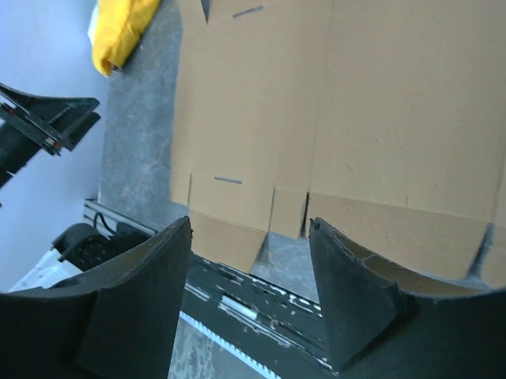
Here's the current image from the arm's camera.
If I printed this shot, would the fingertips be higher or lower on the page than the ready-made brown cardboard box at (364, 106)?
Lower.
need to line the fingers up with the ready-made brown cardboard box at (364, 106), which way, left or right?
Right.
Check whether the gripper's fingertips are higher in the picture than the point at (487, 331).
Yes.
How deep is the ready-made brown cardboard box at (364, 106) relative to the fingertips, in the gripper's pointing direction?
20.5 cm.
